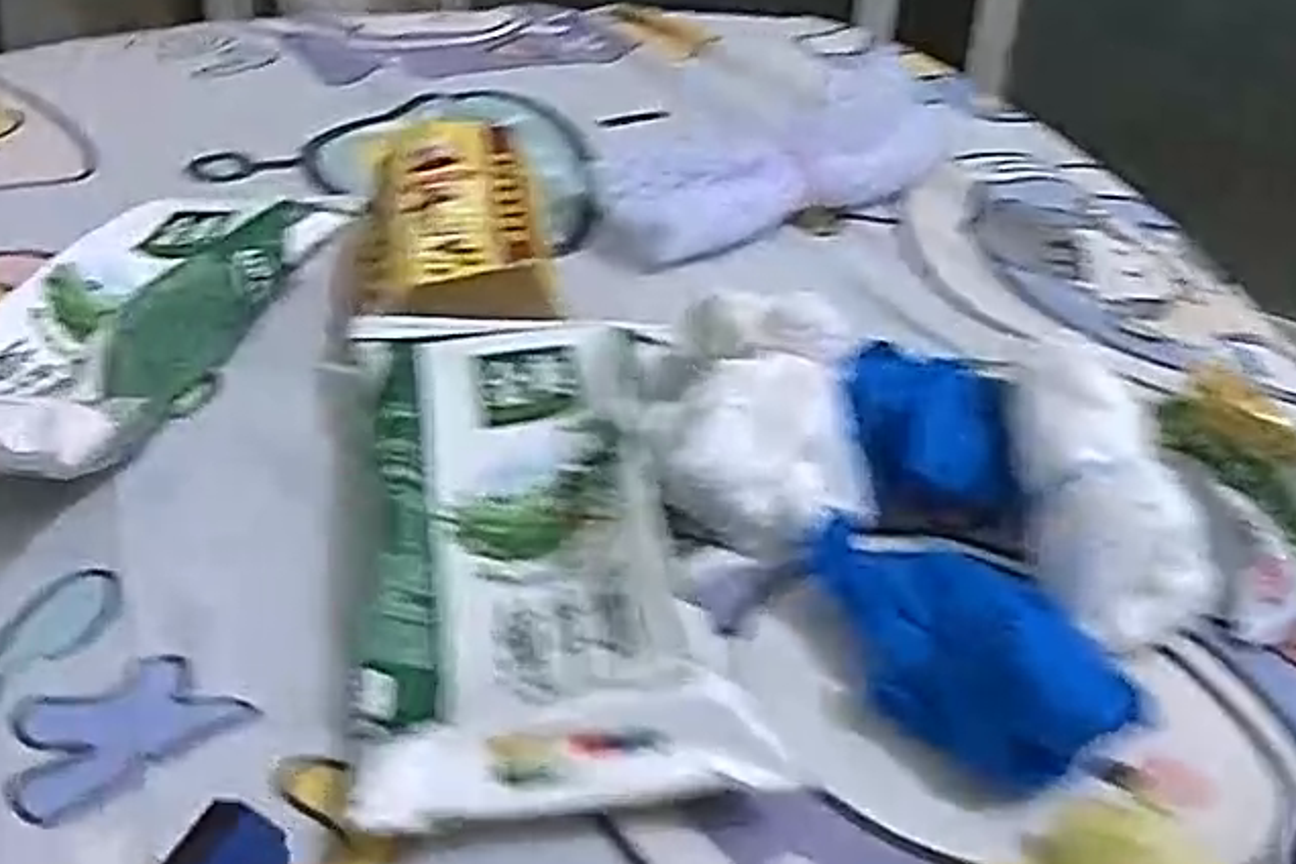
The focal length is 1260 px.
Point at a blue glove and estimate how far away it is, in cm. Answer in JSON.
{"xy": [979, 665], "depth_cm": 26.3}
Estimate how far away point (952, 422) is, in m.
0.330
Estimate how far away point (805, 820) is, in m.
0.247
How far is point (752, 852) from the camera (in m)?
0.238
